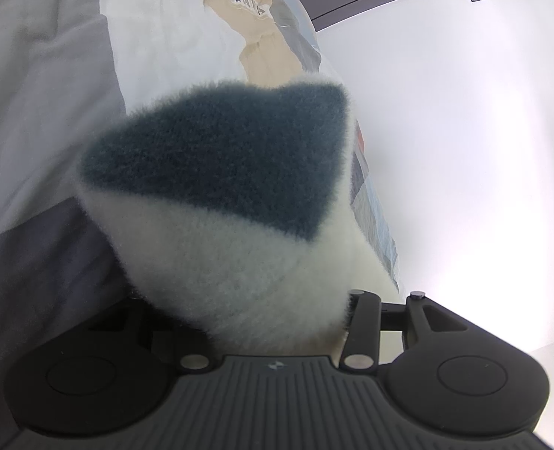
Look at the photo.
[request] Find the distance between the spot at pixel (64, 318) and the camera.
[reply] 8.8 cm
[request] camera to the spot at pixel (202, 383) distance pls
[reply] 5.3 cm
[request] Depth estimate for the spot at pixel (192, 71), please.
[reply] 18.8 cm
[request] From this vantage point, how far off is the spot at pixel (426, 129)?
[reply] 99.9 cm
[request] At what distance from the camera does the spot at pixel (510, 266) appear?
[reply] 101.0 cm
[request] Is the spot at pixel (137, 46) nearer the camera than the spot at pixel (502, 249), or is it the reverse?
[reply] the spot at pixel (137, 46)
